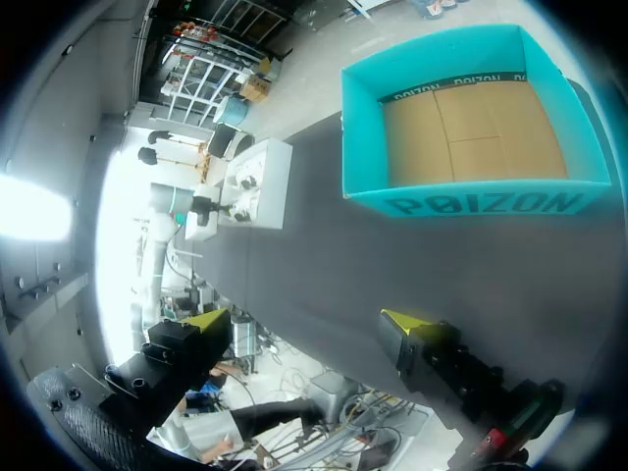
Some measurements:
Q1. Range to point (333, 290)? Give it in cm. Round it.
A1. Around 49 centimeters

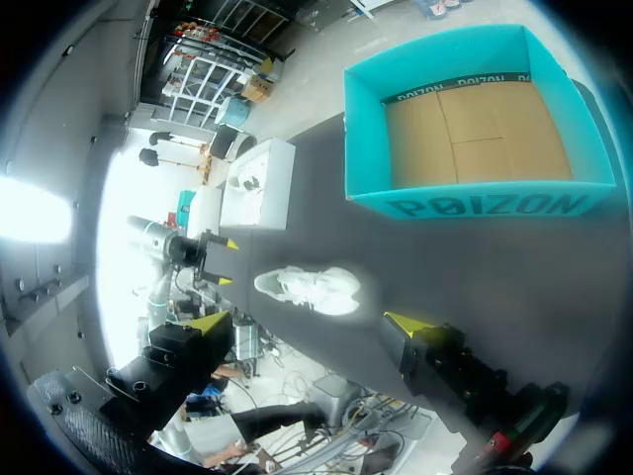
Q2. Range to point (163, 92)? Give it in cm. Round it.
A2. Around 240 centimeters

